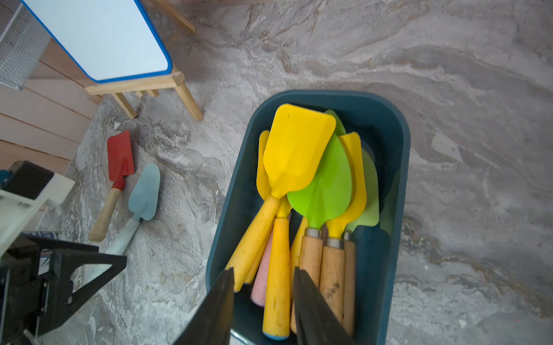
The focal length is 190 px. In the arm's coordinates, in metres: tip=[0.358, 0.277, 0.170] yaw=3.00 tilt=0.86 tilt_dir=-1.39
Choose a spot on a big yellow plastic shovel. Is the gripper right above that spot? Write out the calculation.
Big yellow plastic shovel: at (302, 128)
Where the gripper would land: (304, 261)
Gap right in the image ≈ 0.008 m
Gap up in the image ≈ 0.129 m
Image right, in the arm's axes = (cos(yaw), sin(yaw)) = (cos(3.00), sin(3.00)) = (-0.990, 0.141)
Image up, in the arm's axes = (-sin(yaw), cos(yaw)) = (-0.141, -0.990)
Move = gap right × image right + gap up × image up = 0.008 × (-0.990, 0.141) + 0.129 × (-0.141, -0.990) = (-0.026, -0.127) m
New position = tip + move = (0.358, 0.277) + (-0.026, -0.127) = (0.332, 0.150) m
Distance to move = √((-0.026)² + (-0.127)²) = 0.130 m
Lined up (within 0.02 m)? 0.130 ≥ 0.02, so no
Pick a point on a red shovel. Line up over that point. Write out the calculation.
Red shovel: at (119, 152)
Where the gripper would land: (304, 261)
Gap right in the image ≈ -0.365 m
Gap up in the image ≈ 0.174 m
Image right, in the arm's axes = (cos(yaw), sin(yaw)) = (cos(3.00), sin(3.00)) = (-0.990, 0.141)
Image up, in the arm's axes = (-sin(yaw), cos(yaw)) = (-0.141, -0.990)
Move = gap right × image right + gap up × image up = -0.365 × (-0.990, 0.141) + 0.174 × (-0.141, -0.990) = (0.337, -0.224) m
New position = tip + move = (0.358, 0.277) + (0.337, -0.224) = (0.695, 0.053) m
Distance to move = √(0.337² + (-0.224)²) = 0.405 m
Lined up before moving (within 0.02 m)? 0.405 ≥ 0.02, so no
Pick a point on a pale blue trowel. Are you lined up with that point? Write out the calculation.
Pale blue trowel: at (143, 200)
Where the gripper would land: (304, 261)
Gap right in the image ≈ -0.281 m
Gap up in the image ≈ 0.079 m
Image right, in the arm's axes = (cos(yaw), sin(yaw)) = (cos(3.00), sin(3.00)) = (-0.990, 0.141)
Image up, in the arm's axes = (-sin(yaw), cos(yaw)) = (-0.141, -0.990)
Move = gap right × image right + gap up × image up = -0.281 × (-0.990, 0.141) + 0.079 × (-0.141, -0.990) = (0.267, -0.118) m
New position = tip + move = (0.358, 0.277) + (0.267, -0.118) = (0.625, 0.159) m
Distance to move = √(0.267² + (-0.118)²) = 0.292 m
Lined up (within 0.02 m)? 0.292 ≥ 0.02, so no
